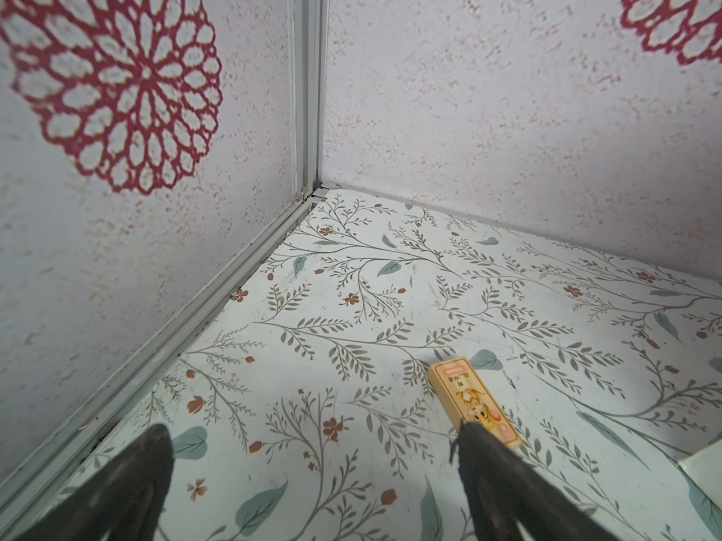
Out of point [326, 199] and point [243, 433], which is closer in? I'd say point [243, 433].
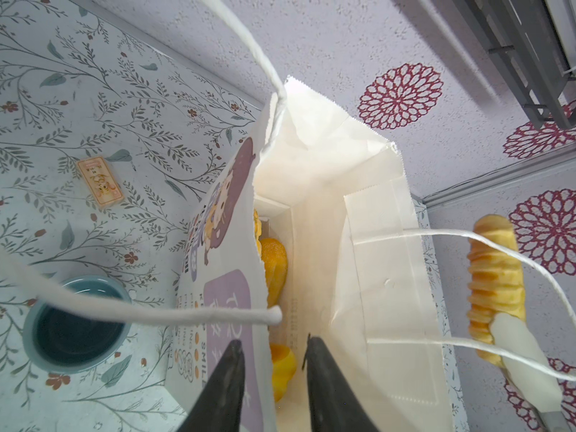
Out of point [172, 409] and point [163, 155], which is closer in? I'd say point [172, 409].
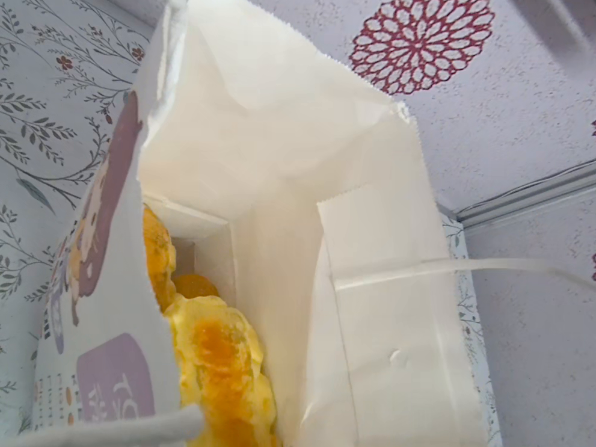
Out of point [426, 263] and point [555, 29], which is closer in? I'd say point [426, 263].
